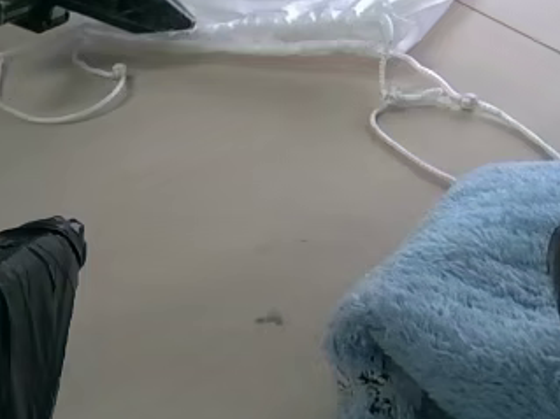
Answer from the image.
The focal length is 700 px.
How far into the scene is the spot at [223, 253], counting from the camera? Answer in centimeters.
It's roughly 24.0 cm from the lens.
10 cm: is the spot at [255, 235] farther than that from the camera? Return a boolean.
true
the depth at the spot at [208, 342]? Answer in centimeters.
Around 20.8 cm.
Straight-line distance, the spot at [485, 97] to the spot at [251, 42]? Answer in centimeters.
That's roughly 12.1 cm.
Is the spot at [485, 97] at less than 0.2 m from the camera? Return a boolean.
false
